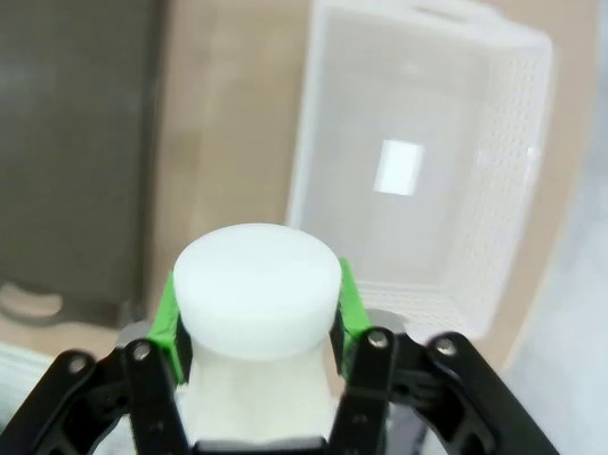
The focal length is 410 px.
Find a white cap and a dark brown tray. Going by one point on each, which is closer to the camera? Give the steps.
White cap: pixel (256, 285), depth ≈ 12.0 cm
Dark brown tray: pixel (40, 42), depth ≈ 33.7 cm
Comparison: 12.0 < 33.7
Closer to the camera: white cap
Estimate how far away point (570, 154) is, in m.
0.38
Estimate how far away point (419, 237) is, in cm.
40.6
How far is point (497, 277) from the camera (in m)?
0.34
